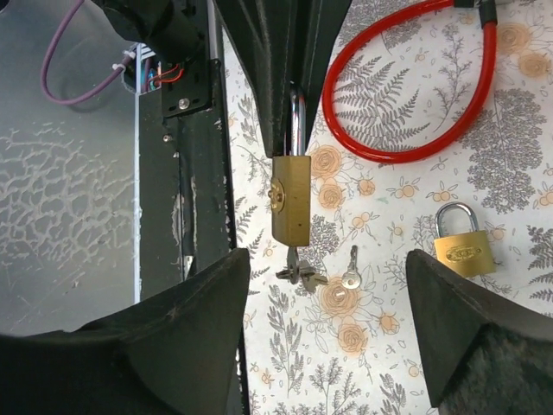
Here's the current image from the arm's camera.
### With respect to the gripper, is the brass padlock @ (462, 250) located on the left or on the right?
right

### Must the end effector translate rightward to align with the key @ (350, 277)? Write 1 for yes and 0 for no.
1

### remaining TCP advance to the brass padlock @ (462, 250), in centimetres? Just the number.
11.0

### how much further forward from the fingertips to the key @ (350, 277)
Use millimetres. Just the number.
110

